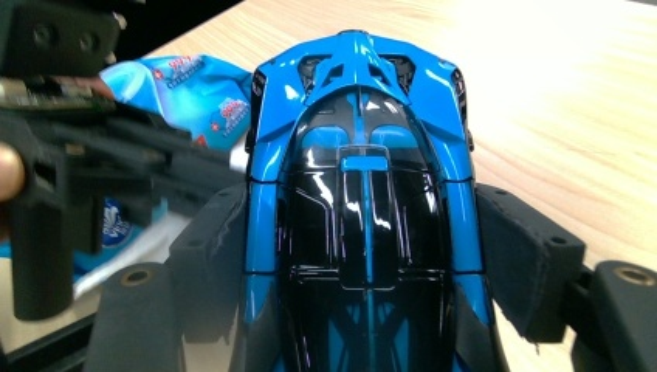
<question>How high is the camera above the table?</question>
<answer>Approx. 20.3 cm.</answer>
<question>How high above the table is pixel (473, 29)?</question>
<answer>Approx. 0.0 cm.</answer>
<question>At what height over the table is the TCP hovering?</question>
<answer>Approx. 11.0 cm.</answer>
